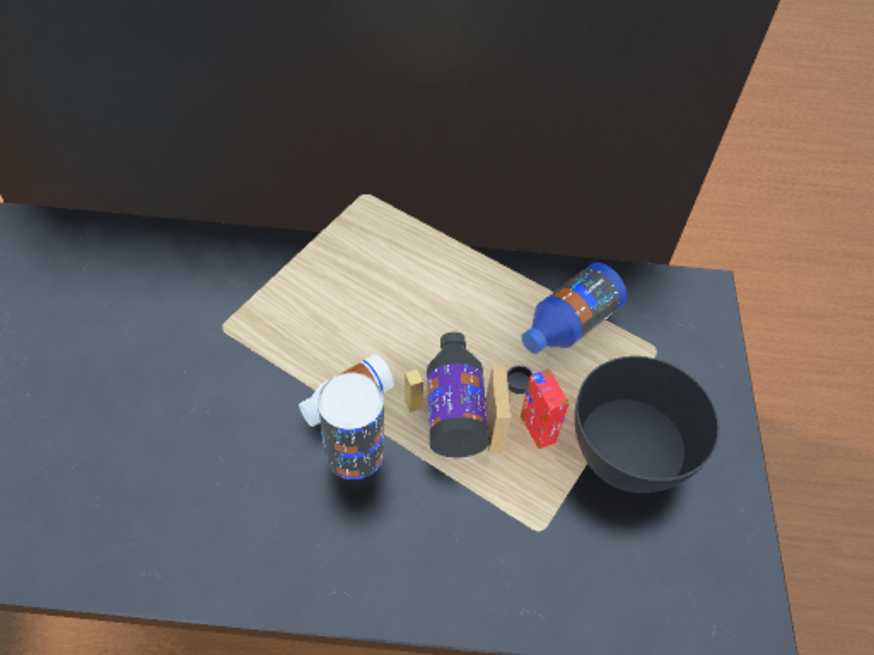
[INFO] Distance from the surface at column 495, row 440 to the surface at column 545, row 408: 7.1 cm
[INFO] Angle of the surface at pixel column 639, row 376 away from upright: 13°
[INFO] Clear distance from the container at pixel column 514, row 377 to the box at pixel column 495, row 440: 2.2 cm
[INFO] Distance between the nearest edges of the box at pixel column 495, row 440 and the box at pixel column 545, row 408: 2.5 cm
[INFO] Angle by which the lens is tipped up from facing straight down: 36°
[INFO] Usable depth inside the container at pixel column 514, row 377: 1.1 cm
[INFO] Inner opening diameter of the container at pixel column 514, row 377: 2.9 cm
